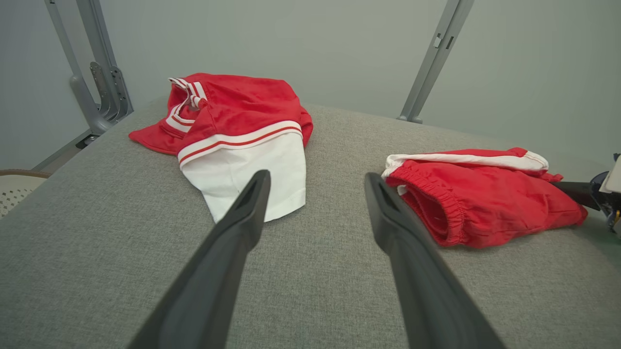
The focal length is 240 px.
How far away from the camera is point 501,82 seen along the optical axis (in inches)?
27.73

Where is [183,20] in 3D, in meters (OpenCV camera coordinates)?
(-0.352, -0.410, 0.644)

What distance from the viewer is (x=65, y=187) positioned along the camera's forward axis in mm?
241

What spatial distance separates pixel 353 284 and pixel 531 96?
2.983 ft

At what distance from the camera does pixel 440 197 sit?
221mm

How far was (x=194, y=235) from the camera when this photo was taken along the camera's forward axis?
0.214 metres

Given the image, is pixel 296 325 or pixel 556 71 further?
pixel 556 71

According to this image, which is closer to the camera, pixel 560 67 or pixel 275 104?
pixel 275 104

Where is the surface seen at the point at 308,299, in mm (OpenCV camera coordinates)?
(0, 108, 189)

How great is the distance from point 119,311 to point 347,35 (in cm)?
71.6

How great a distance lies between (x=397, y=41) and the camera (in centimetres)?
65.0

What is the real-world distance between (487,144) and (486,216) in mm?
308

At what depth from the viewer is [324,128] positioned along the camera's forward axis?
37.9cm

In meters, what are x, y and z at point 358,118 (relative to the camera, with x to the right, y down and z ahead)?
(0.091, -0.092, 0.440)

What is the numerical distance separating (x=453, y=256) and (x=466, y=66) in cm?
67.7

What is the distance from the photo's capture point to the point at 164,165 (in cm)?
27.3

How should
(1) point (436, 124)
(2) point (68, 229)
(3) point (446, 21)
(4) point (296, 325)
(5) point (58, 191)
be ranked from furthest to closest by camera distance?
(1) point (436, 124) > (3) point (446, 21) > (5) point (58, 191) > (2) point (68, 229) > (4) point (296, 325)

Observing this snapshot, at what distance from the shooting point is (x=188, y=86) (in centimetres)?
31.6

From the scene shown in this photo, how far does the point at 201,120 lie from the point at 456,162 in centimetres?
31.5

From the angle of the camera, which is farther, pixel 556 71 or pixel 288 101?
pixel 556 71

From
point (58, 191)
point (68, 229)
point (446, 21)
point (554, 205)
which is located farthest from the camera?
point (446, 21)

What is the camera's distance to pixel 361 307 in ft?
0.626

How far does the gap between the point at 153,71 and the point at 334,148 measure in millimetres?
720
